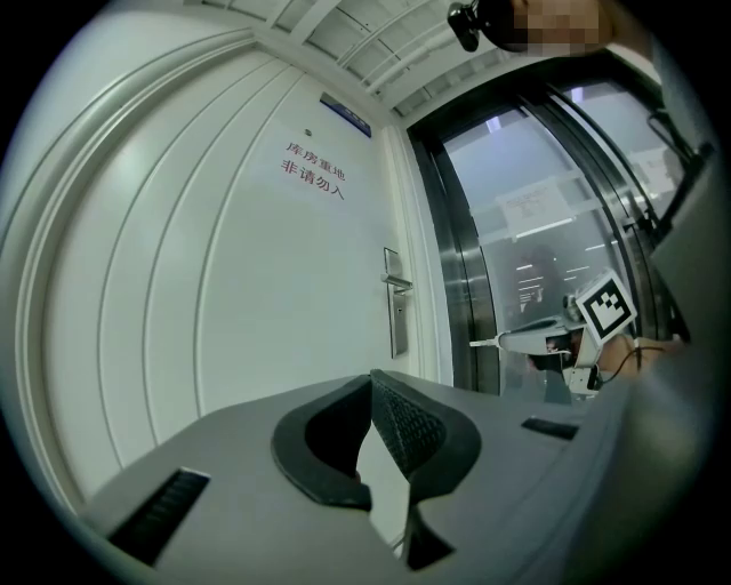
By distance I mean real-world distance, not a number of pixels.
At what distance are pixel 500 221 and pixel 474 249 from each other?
0.679 ft

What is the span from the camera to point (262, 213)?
285mm

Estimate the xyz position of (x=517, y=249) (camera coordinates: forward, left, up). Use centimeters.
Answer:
(65.4, -71.7, 19.7)

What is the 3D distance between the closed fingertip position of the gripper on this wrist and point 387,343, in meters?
0.369

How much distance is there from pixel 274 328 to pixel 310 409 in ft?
0.806

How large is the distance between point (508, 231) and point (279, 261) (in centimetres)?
97.9

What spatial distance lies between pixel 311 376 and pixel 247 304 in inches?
6.80

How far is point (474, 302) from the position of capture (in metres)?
0.773

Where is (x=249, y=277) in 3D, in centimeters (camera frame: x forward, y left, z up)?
(25.6, 19.8, 2.3)

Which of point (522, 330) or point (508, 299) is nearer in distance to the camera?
point (522, 330)

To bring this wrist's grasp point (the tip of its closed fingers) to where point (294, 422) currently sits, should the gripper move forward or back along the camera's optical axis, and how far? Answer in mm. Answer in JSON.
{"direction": "back", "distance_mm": 55}

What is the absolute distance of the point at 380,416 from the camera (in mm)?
91

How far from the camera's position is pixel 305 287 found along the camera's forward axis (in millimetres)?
328

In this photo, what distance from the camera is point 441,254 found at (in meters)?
0.813

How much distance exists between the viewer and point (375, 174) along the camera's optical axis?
0.607 m

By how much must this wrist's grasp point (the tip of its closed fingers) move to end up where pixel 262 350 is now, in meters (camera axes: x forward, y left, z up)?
(0.137, 0.179, -0.043)

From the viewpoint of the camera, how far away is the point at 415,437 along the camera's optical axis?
0.215 feet

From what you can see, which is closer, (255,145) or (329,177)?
(255,145)

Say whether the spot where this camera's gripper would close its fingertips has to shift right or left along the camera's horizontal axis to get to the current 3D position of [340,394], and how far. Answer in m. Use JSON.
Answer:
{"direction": "left", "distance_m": 0.021}

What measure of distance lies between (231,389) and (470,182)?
1.310 metres

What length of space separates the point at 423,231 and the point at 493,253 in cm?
42.1

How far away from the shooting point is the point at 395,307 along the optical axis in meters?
0.506

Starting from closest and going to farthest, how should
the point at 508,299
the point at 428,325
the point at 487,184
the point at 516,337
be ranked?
1. the point at 516,337
2. the point at 428,325
3. the point at 508,299
4. the point at 487,184

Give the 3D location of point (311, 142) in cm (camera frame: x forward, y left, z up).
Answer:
(40.1, 16.6, 44.0)

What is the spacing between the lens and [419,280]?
57.9 centimetres

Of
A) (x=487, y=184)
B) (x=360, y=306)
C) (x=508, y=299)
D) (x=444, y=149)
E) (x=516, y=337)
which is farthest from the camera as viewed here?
(x=444, y=149)

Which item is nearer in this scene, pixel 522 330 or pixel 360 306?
pixel 522 330
